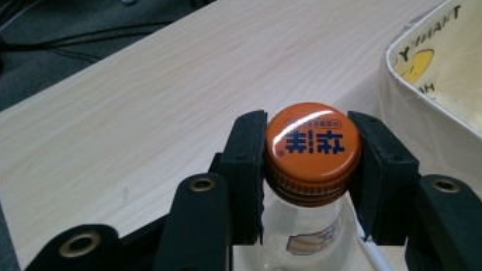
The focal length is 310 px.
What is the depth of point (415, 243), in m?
0.074
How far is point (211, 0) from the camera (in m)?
1.504
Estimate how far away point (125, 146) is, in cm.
35.9
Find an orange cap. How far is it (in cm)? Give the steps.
Position in the image: (312, 136)
Edges: (310, 206), (314, 103)
Apparent size = sqrt((314 - 310)^2 + (206 - 103)^2) = 103 px
Actual size: about 3.3 cm
Distance = focal length * actual size / apparent size = 310 * 3.3 / 103 = 9.9 cm
